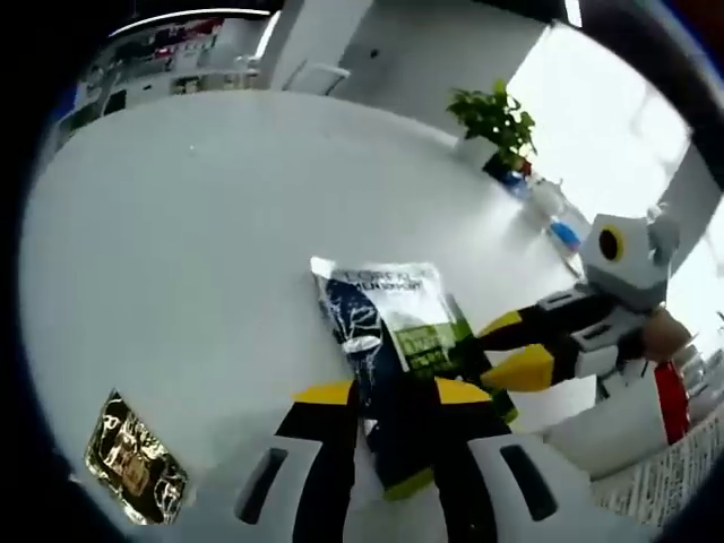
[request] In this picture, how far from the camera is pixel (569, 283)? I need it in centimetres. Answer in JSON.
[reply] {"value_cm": 45.1}
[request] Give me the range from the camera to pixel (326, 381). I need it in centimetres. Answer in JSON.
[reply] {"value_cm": 11.9}
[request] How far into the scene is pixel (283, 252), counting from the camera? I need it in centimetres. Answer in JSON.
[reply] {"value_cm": 16.4}
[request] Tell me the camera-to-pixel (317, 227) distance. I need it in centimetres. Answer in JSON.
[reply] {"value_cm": 19.7}
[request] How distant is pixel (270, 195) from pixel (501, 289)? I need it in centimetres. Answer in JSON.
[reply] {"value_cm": 27.4}
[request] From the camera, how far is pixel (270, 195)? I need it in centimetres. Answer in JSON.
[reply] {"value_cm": 20.1}
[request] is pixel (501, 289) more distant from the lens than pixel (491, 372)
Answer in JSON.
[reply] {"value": true}
